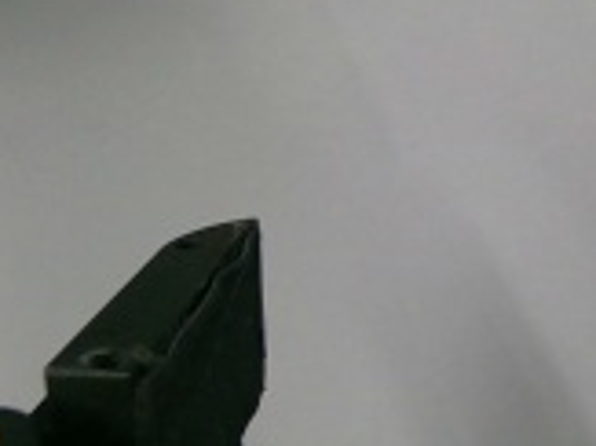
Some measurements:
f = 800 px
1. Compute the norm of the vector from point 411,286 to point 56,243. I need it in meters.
Somewhere around 0.107 m.
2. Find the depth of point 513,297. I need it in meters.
Approximately 0.183 m.
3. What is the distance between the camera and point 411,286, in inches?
Maybe 7.6 in.
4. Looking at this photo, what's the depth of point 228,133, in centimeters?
24.4 cm or so.
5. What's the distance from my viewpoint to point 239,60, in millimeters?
It's roughly 260 mm from the lens.
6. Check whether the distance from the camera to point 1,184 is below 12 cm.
no
